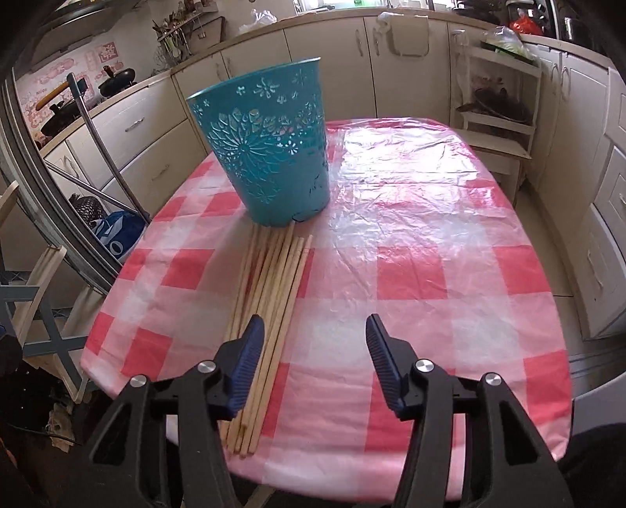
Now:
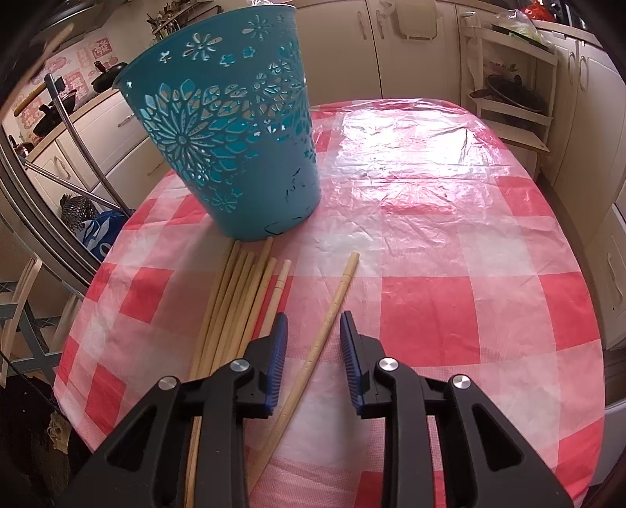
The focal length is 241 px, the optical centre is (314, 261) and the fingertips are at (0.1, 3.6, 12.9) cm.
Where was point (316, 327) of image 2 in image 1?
[333, 279]
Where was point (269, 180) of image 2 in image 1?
[299, 181]
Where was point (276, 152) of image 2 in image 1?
[305, 162]
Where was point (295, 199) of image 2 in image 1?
[315, 196]
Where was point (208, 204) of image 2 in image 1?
[249, 197]
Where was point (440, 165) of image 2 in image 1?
[420, 173]
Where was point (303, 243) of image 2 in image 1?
[320, 227]
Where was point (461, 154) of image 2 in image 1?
[438, 164]
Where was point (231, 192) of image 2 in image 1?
[272, 188]
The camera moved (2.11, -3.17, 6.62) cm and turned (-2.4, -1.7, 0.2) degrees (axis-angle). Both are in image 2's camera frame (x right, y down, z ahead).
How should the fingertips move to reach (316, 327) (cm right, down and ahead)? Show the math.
Same point in image 1: (333, 279)
Lens distortion: small
Without the rotation = (333, 279) rotated by (2.4, 1.7, -0.2) degrees = (340, 269)
Shift in y = 269 - 327 = -58 px
Pixels from centre = 269 - 261 = 8 px
Depth = (focal length × move down - pixels from centre × move ahead) / shift = (241 × (-3.17) - 8 × 6.62) / (-58) = (-763.97 - 52.96) / (-58) = -816.93 / (-58) = 14.1 cm
Right of the camera = (x - centre x) × depth / focal length = (316 - 314) × 14.1 / 241 = 0.1 cm
Down from the camera = (y - centre y) × depth / focal length = (327 - 261) × 14.1 / 241 = 3.9 cm
From the fingertips = (right, down, depth) - fingertips = (0.1, 3.9, 14.1) - (0.1, 3.6, 12.9) = (0.0, 0.3, 1.2) cm
Between the fingers? maybe
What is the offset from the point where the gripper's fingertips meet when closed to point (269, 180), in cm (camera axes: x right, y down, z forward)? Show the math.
Same point in image 1: (299, 181)
Lens distortion: small
Without the rotation = (299, 181) rotated by (2.4, 1.7, -0.2) degrees = (306, 170)
Shift in x = 306 - 269 = 37 px
Pixels from centre = 306 - 314 = -8 px
Depth = (focal length × move right - pixels from centre × move ahead) / shift = (241 × 2.11 - (-8) × 6.62) / 37 = (508.51 - (-52.96)) / 37 = 561.47 / 37 = 15.2 cm
Right of the camera ≈ -3.0 cm
Down from the camera ≈ -5.4 cm
From the fingertips = (right, down, depth) - fingertips = (-3.0, -5.4, 15.2) - (0.1, 3.6, 12.9) = (-3.1, -9.0, 2.3) cm
Between the fingers? no
